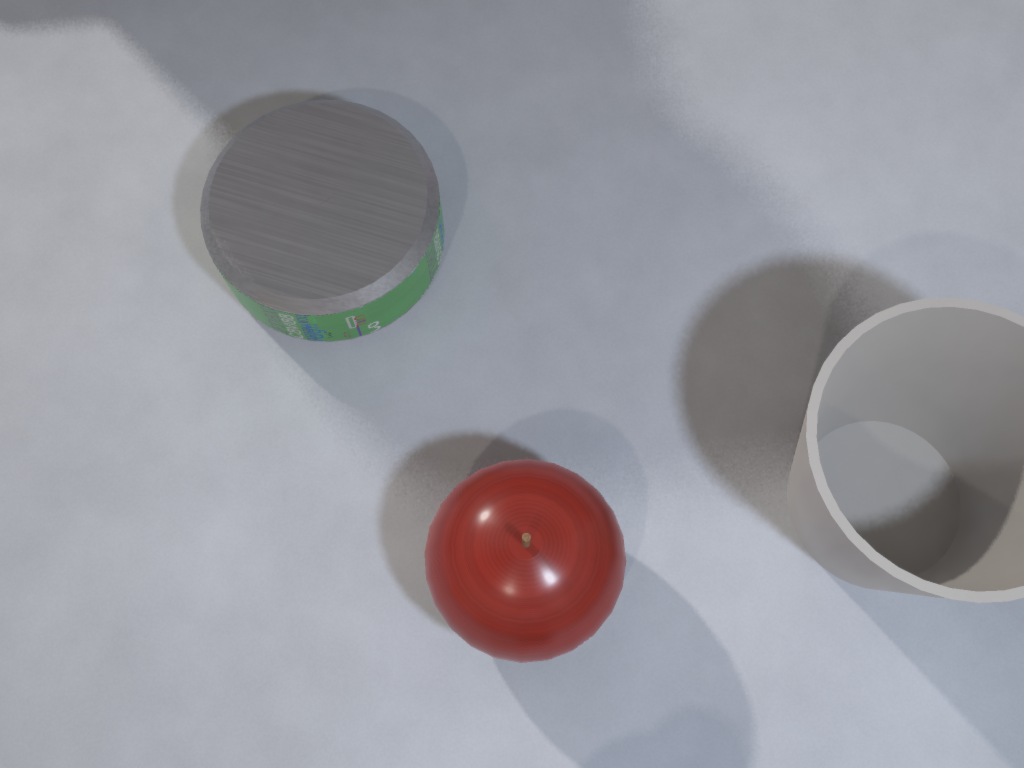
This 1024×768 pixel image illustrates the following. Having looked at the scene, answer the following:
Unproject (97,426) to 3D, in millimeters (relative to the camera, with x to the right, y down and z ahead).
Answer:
(-150, 15, 388)

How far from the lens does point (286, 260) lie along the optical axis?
0.37 meters

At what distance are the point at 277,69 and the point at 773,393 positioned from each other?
0.23 metres

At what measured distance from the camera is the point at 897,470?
0.38m

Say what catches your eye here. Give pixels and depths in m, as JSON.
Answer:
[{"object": "can", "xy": [324, 219], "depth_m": 0.375}]

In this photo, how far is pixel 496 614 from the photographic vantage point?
0.32 meters

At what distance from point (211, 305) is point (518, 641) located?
0.18 metres

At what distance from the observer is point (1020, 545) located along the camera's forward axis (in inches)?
12.88

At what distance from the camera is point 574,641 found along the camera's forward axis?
32.5cm

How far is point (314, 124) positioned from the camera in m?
0.39

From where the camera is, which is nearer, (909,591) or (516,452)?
(909,591)

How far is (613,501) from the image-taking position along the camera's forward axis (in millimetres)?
379

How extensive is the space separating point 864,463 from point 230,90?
28.4cm

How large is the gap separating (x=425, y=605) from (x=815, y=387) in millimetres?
151

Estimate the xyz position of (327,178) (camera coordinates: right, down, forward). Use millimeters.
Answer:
(-65, -73, 380)

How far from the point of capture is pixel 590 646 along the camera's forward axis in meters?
0.36

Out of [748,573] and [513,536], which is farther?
[748,573]
